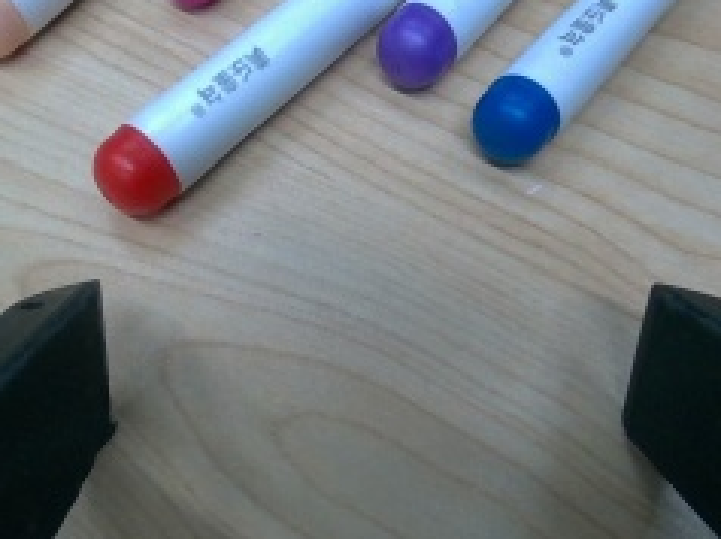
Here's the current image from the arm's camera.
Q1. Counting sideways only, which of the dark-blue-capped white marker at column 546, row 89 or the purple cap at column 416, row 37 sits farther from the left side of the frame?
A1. the dark-blue-capped white marker

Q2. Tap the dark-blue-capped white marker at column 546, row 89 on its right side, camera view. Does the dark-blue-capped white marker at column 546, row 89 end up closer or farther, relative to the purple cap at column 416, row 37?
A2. closer

